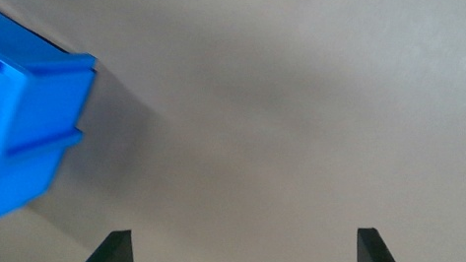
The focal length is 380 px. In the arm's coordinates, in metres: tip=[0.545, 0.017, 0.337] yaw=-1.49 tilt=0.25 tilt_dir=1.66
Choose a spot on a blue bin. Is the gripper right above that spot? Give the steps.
Blue bin: at (19, 88)
Going straight down, the gripper lands at: (324, 112)
Gap right in the picture ≈ -0.319 m
Gap up in the picture ≈ 0.041 m
Picture right, in the arm's axes = (cos(yaw), sin(yaw)) = (cos(-1.49), sin(-1.49)) = (0.081, -0.997)
Picture up, in the arm's axes = (-sin(yaw), cos(yaw)) = (0.997, 0.081)
Move = gap right × picture right + gap up × picture up = -0.319 × (0.081, -0.997) + 0.041 × (0.997, 0.081) = (0.015, 0.321) m
New position = tip + move = (0.545, 0.017) + (0.015, 0.321) = (0.560, 0.338) m
Distance to move = √(0.015² + 0.321²) = 0.321 m
Lined up (within 0.02 m)? 0.321 ≥ 0.02, so no
